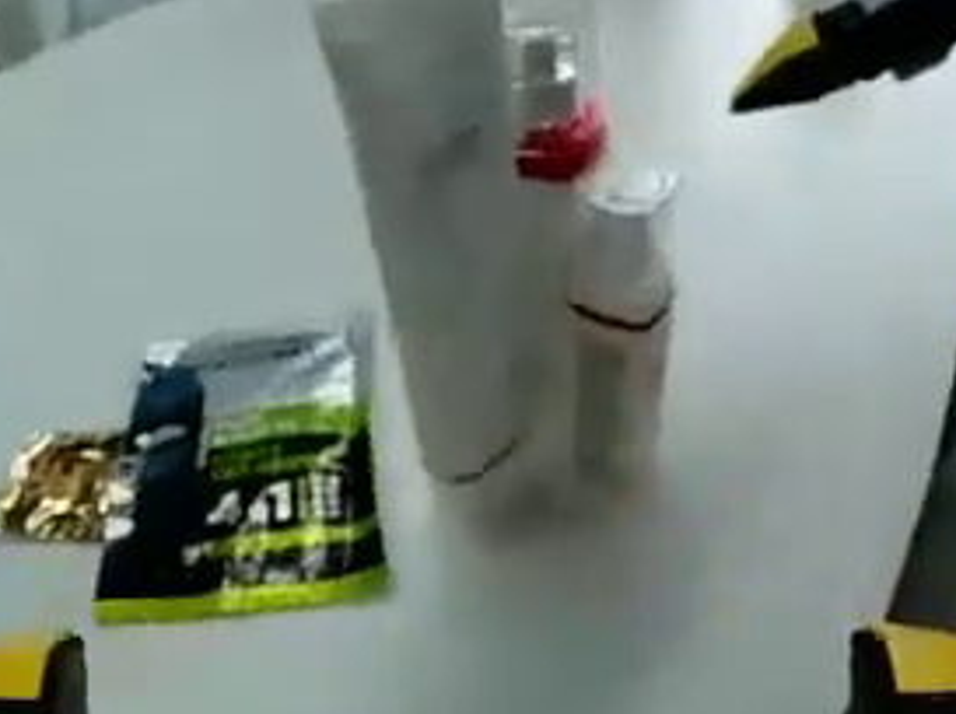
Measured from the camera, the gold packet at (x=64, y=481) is 0.297 meters away.
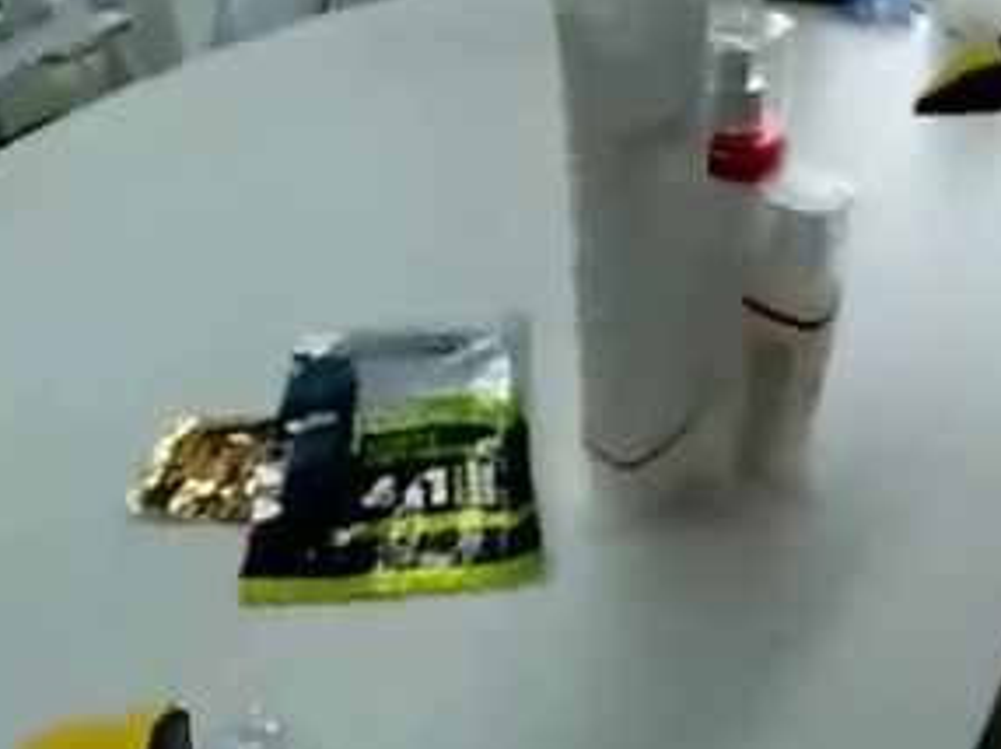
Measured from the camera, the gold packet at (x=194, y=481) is 0.288 meters away.
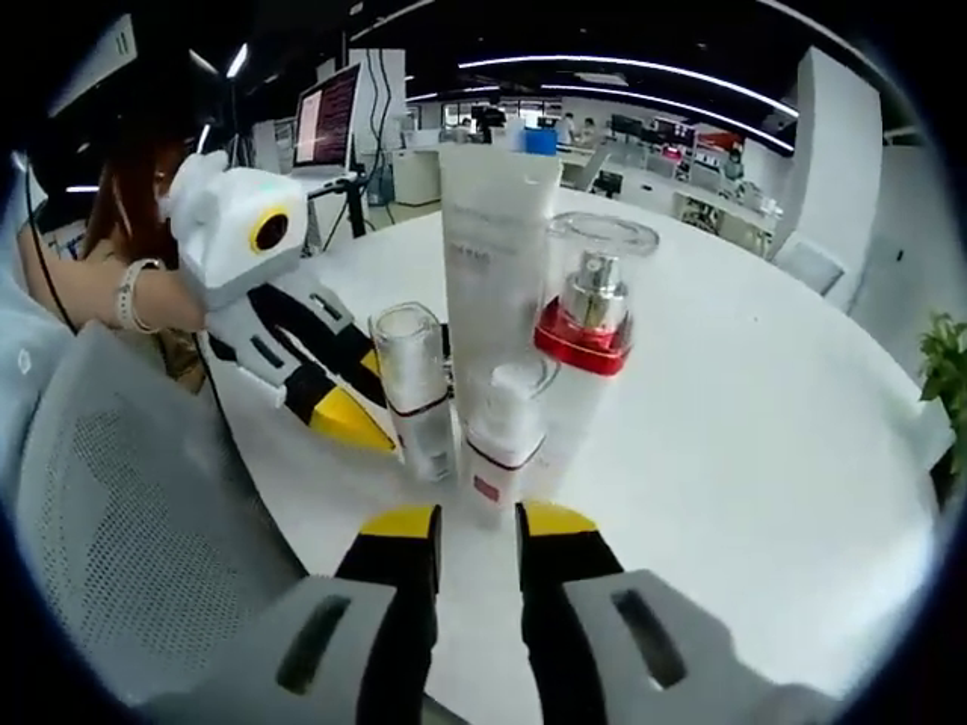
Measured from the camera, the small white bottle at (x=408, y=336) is 0.131 meters away.
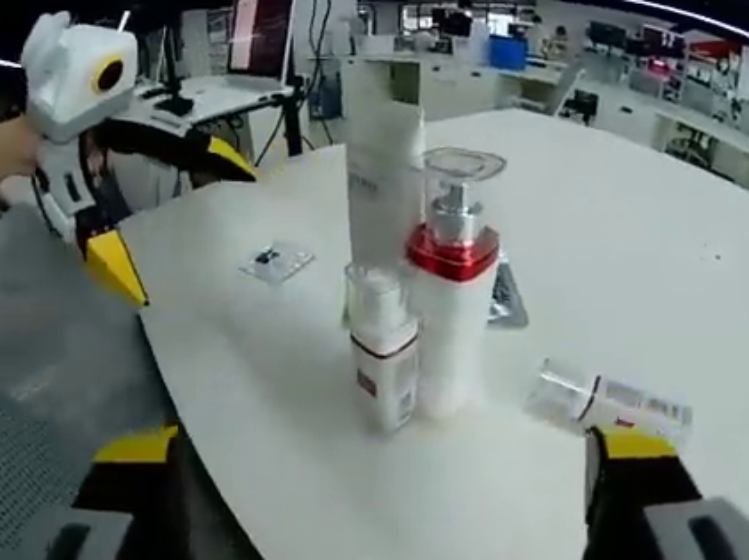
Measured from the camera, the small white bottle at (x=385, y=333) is 0.173 meters away.
